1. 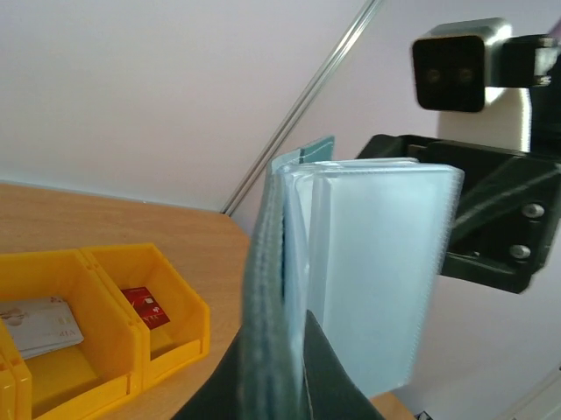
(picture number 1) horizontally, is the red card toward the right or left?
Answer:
left
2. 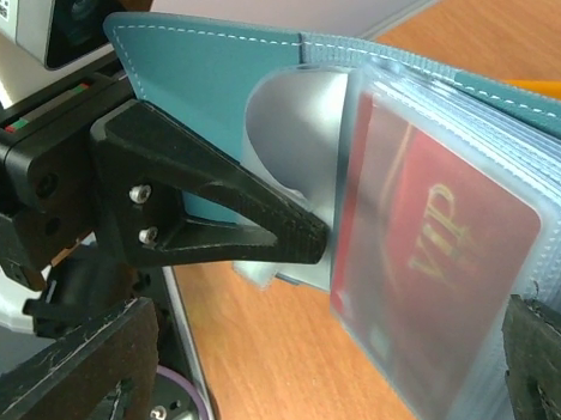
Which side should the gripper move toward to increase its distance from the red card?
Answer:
left
